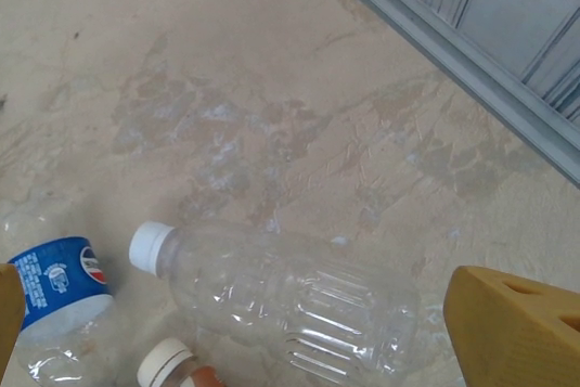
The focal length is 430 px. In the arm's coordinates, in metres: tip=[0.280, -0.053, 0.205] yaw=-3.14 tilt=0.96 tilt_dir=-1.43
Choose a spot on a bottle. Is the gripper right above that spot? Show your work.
Bottle: pixel (327, 315)
Where the gripper would land: (288, 322)
Gap right in the image: about 0.020 m
Gap up in the image: about 0.003 m
Image right, in the arm's axes = (cos(yaw), sin(yaw)) = (cos(-3.14), sin(-3.14)) = (-1.000, -0.002)
Image up, in the arm's axes = (-sin(yaw), cos(yaw)) = (0.002, -1.000)
Move = gap right * image right + gap up * image up = 0.020 * (-1.000, -0.002) + 0.003 * (0.002, -1.000) = (-0.020, -0.003) m
New position = tip + move = (0.280, -0.053) + (-0.020, -0.003) = (0.260, -0.056) m
Length of the move = sqrt((-0.020)^2 + (-0.003)^2) = 0.02022 m
Lined up (within 0.02 m)? 0.02022 >= 0.02, so no
